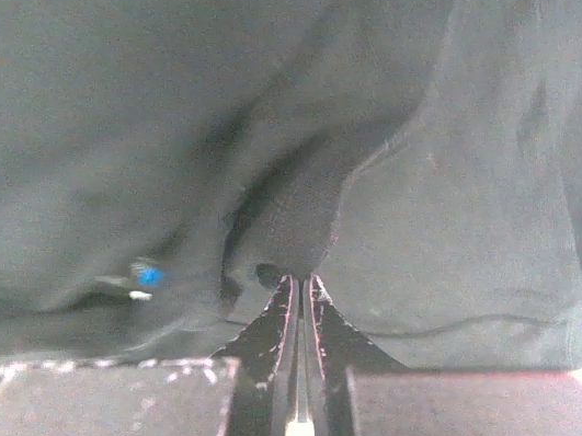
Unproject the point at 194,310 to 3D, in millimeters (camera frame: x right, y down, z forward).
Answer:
(-43, 42, 192)

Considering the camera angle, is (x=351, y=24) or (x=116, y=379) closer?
(x=116, y=379)

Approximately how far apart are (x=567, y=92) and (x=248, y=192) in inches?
5.02

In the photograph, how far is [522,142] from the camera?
0.167 meters

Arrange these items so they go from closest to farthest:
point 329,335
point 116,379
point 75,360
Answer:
1. point 116,379
2. point 329,335
3. point 75,360

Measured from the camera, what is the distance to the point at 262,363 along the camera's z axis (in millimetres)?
75

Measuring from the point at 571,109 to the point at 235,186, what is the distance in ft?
0.439

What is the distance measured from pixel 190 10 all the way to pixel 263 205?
71mm

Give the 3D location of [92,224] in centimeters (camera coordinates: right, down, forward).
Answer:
(-7.8, 0.2, 17.0)

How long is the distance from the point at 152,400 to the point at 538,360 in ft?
0.797

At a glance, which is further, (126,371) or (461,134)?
(461,134)

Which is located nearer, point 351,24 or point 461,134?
point 351,24

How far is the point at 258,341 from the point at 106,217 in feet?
0.356

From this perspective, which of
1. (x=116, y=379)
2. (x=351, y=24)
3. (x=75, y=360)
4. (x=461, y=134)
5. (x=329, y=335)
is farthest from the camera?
(x=75, y=360)

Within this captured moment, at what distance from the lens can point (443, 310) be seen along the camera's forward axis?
202 mm

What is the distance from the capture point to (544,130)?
0.166 metres

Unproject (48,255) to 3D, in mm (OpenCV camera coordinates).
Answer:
(-97, 15, 172)

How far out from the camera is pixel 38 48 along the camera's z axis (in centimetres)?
14.1

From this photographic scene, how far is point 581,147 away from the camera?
0.170m

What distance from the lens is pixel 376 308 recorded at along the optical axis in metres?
0.199

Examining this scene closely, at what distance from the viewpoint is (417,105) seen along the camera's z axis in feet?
0.519

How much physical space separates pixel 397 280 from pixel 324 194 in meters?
0.058

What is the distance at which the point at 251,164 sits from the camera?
16.3 centimetres
